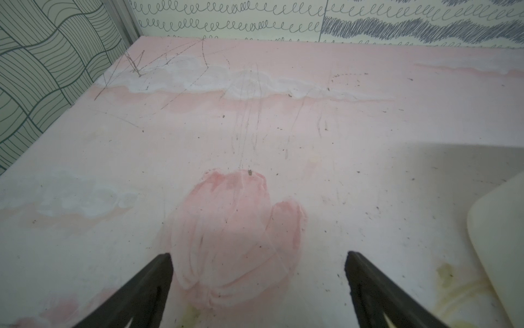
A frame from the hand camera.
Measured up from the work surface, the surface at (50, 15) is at 6.7 cm.
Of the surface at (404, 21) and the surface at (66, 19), the surface at (66, 19) is higher.
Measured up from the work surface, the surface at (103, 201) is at 0.0 cm.
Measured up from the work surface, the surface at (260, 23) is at 1.6 cm.
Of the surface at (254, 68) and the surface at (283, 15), the surface at (254, 68) is lower.
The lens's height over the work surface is 15.3 cm.
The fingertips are 4.7 cm off the work surface.
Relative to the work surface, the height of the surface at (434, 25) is 2.2 cm.
